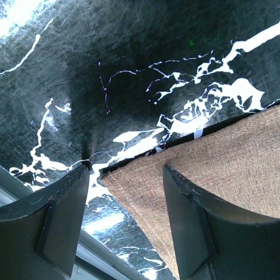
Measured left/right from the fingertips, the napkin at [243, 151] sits 7 cm to the right.
